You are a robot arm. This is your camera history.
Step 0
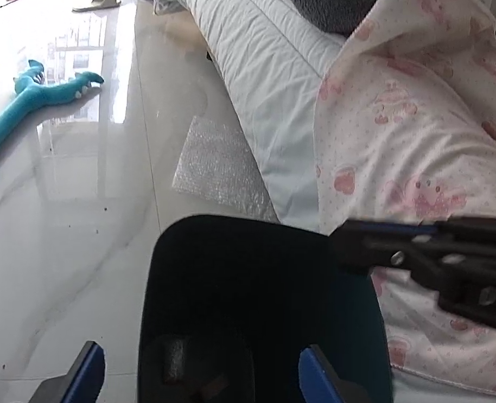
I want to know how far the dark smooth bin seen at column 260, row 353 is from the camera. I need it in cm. around 48.1cm
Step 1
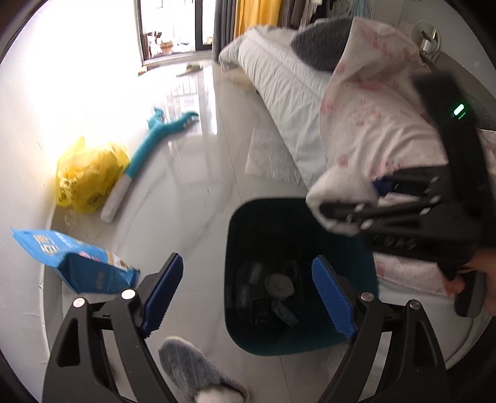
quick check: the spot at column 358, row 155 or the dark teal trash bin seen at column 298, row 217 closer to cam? the spot at column 358, row 155
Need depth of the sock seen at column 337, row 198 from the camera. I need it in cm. around 15.4cm
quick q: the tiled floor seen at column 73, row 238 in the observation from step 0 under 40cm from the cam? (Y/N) N
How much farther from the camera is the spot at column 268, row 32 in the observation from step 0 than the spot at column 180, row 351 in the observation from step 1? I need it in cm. 19.1cm
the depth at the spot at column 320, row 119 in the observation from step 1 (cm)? around 31.4cm
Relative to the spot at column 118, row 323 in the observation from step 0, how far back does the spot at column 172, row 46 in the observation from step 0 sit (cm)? around 69.0cm
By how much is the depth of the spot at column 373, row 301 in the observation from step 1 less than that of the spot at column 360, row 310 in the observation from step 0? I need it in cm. 25.2cm
